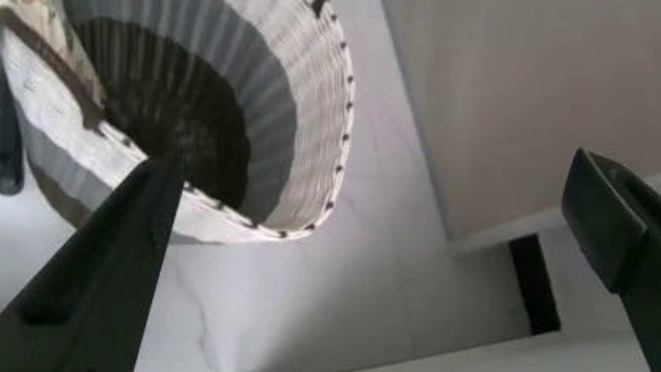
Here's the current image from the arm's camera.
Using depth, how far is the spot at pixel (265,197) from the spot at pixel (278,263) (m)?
0.302

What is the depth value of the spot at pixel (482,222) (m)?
1.221

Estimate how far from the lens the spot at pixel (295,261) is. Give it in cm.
107.4

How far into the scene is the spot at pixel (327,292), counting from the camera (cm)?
109.7

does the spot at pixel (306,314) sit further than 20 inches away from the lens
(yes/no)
Yes.

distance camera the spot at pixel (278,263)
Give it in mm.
1053

